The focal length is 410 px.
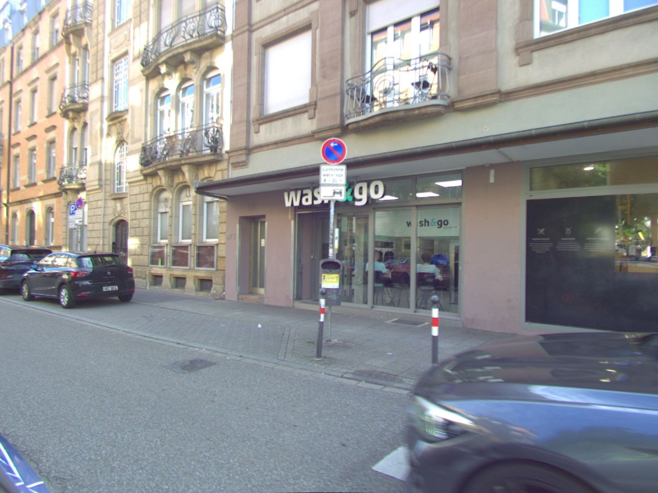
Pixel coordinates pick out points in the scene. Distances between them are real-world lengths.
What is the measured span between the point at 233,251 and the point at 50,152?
16.5 metres

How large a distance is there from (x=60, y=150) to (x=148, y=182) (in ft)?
30.0

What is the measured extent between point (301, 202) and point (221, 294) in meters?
4.36

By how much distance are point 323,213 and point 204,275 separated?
4.54 m

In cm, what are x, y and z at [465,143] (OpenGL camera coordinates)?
(219, 161, -658)

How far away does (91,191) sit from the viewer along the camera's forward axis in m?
17.9

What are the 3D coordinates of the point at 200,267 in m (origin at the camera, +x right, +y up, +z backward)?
(-4.13, -0.66, -13.11)

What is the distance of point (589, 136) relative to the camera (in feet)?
18.9

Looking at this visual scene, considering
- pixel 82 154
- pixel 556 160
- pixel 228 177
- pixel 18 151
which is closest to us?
pixel 556 160

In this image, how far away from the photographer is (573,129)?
19.2ft

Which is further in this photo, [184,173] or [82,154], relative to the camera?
[82,154]

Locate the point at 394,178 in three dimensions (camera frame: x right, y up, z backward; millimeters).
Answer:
(1384, 1397, -8745)

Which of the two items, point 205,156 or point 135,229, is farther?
point 135,229

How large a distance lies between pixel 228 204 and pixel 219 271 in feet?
6.56

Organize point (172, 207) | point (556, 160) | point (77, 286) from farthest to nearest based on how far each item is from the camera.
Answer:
point (172, 207) > point (77, 286) > point (556, 160)

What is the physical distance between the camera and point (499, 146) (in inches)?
256

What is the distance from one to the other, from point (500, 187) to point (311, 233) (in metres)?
5.06

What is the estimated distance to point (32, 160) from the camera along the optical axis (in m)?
23.6

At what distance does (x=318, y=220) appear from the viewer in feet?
35.8

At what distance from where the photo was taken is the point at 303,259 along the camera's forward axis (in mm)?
10668

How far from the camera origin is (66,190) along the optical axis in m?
18.8

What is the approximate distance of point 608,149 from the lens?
6.29 meters

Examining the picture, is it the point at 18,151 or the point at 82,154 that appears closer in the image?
the point at 82,154
